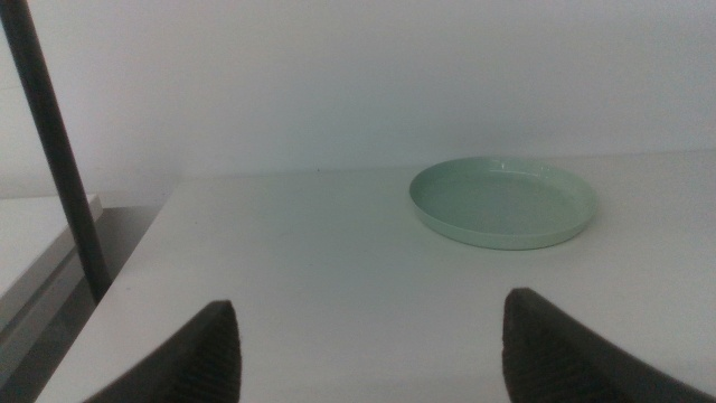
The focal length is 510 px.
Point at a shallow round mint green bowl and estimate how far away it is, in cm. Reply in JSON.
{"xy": [503, 203], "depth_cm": 54.6}
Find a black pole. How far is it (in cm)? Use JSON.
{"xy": [18, 26], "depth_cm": 34.8}
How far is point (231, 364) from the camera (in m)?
0.111
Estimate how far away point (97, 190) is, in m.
0.665
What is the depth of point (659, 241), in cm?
47.1
